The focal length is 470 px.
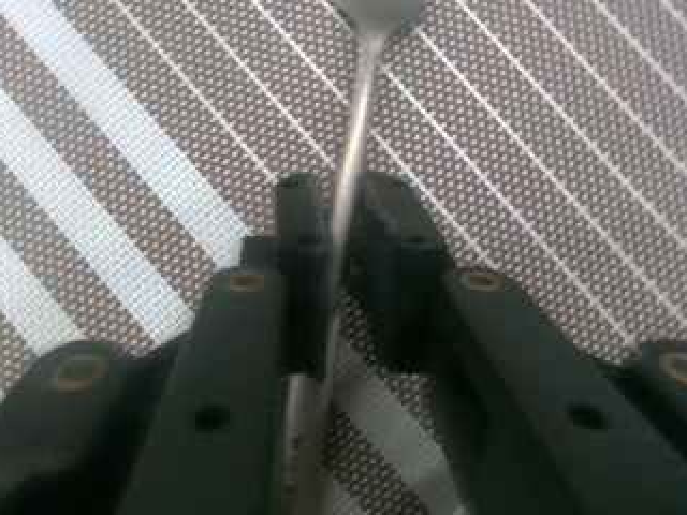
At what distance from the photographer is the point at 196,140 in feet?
0.35

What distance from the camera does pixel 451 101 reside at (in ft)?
0.37

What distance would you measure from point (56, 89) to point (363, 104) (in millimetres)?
73

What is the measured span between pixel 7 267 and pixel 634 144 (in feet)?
0.49

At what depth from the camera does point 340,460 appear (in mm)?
104

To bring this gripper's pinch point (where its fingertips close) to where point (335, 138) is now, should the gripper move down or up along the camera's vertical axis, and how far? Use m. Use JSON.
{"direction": "up", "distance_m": 0.024}

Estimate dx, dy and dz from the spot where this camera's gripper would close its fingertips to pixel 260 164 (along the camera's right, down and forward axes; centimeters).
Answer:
(-1.6, -1.7, 0.1)

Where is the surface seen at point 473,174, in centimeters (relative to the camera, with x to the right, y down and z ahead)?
(3.0, -1.9, 11.2)

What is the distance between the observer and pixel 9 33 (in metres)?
0.10

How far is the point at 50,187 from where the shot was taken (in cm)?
10.4

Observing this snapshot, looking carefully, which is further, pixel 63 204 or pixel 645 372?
pixel 63 204

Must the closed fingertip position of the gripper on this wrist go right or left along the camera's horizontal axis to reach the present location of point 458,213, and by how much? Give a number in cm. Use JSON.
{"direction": "right", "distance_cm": 3.0}

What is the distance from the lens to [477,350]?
6.5 centimetres

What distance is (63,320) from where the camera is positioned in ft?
0.33

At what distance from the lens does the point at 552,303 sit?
11.2cm

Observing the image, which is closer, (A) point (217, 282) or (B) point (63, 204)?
(A) point (217, 282)

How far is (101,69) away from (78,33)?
0.036 feet

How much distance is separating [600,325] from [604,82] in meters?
0.06

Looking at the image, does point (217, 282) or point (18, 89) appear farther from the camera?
point (18, 89)

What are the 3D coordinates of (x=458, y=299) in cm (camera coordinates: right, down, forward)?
(1.8, 0.7, 7.4)

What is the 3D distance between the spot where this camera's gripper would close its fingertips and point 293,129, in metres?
0.03

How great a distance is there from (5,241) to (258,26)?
78mm

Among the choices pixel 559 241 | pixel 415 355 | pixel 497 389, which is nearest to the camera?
pixel 497 389

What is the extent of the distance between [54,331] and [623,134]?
0.14 meters

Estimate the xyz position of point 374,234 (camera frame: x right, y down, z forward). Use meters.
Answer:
(0.006, -0.004, 0.088)

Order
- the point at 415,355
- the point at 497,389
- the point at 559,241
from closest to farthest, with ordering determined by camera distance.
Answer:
the point at 497,389, the point at 415,355, the point at 559,241

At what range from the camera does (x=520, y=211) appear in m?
0.11
